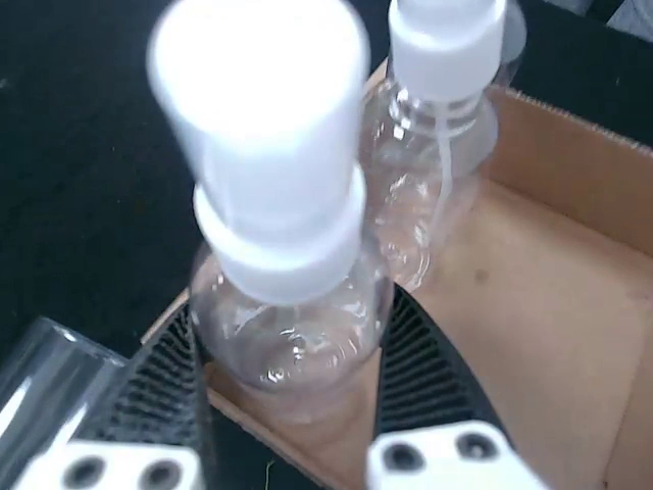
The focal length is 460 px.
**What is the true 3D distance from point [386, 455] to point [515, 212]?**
6.2 in

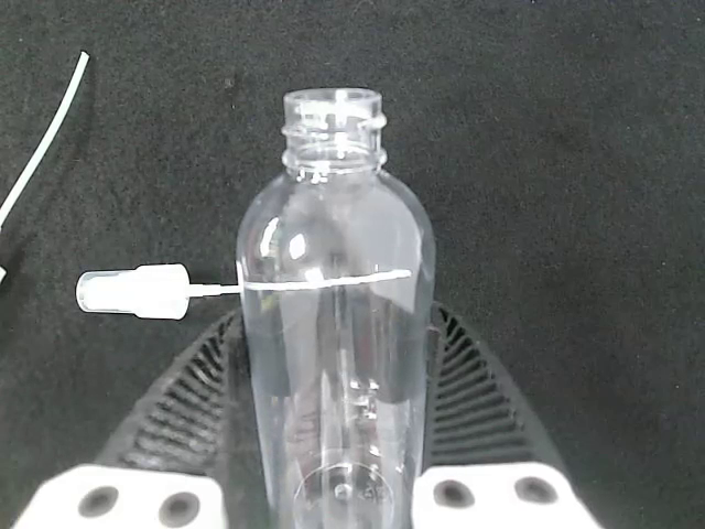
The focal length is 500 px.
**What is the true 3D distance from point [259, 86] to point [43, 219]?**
4.5 in

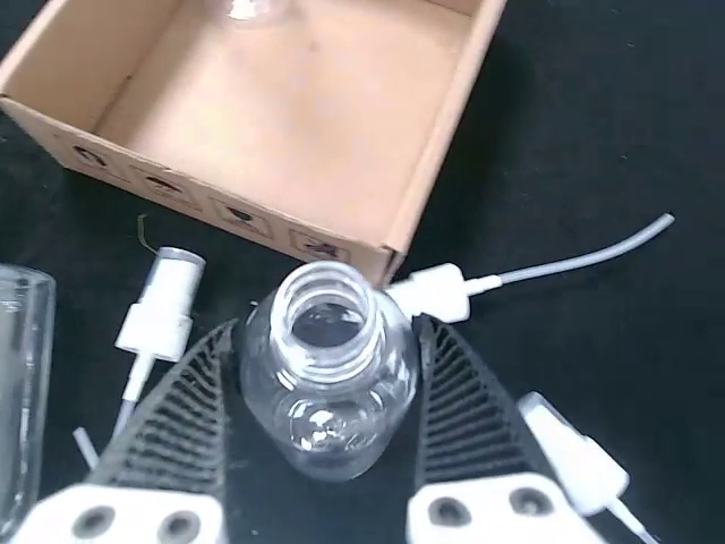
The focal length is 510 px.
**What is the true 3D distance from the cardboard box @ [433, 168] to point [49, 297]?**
5.9 in

